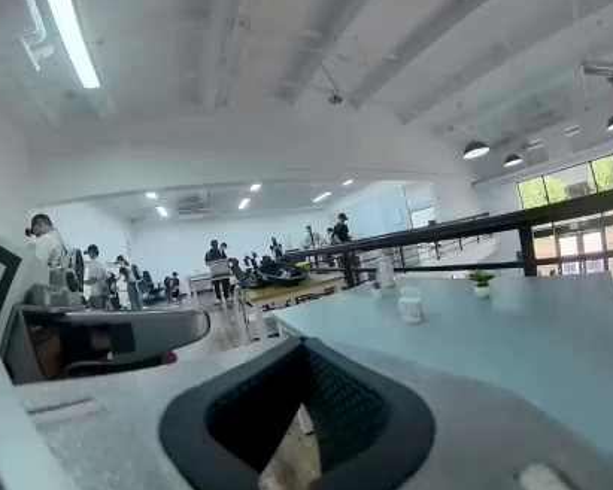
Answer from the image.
Give me the depth of the surface at (322, 307). Use metres.
=> It's about 1.07m away.
Can you tell me which is farther away, the surface at (434, 142) or the surface at (209, 105)?
=> The surface at (434, 142) is the more distant one.
Tell me how far into the scene the surface at (319, 48) sits, measured from the camera. Use metres.
=> About 2.41m from the camera.
what is distance of the surface at (306, 128) to the camera
Use metres.
=> The surface at (306, 128) sits about 3.67m away.
is the surface at (427, 88) nearer to camera compared to the surface at (431, 143)
=> yes
How much is the distance from the surface at (431, 143) to the surface at (434, 142)? Use metres.
=> I get 0.16m.
